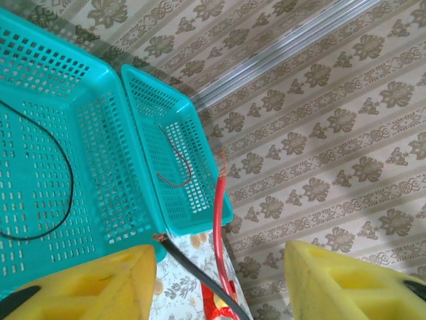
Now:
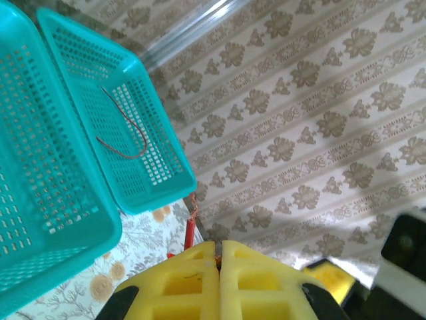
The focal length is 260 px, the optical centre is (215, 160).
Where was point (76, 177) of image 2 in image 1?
[136, 198]
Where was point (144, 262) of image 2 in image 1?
[179, 283]
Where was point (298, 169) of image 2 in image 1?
[333, 210]
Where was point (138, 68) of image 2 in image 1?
[189, 109]
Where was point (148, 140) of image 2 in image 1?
[192, 172]
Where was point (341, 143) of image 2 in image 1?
[378, 189]
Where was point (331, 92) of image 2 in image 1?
[368, 138]
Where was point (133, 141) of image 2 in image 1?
[179, 171]
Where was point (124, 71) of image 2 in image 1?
[177, 111]
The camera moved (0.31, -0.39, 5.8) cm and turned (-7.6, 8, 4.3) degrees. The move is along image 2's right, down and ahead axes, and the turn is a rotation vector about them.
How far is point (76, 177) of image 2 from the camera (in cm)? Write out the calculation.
Match in image 1: (136, 198)
Lens distortion: small
Without the rotation = (136, 198) rotated by (7.6, -8, -4.3) degrees = (98, 172)
Parallax in x = 98 - 76 = 22 px
Pixels from centre = 98 - 215 = -117 px
Depth = (focal length * move right - pixels from centre * move ahead) / parallax = (260 * 0.31 - (-117) * 5.8) / 22 = (80.6 - (-678.6)) / 22 = 759.2 / 22 = 34.5 cm
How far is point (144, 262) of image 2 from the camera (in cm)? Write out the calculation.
Match in image 1: (179, 283)
Lens distortion: small
Without the rotation = (179, 283) rotated by (7.6, -8, -4.3) degrees = (152, 249)
Parallax in y = 249 - 262 = -13 px
Pixels from centre = 249 - 160 = 89 px
Depth = (focal length * move down - pixels from centre * move ahead) / parallax = (260 * (-0.39) - 89 * 5.8) / (-13) = (-101.4 - 516.2) / (-13) = -617.6 / (-13) = 47.5 cm
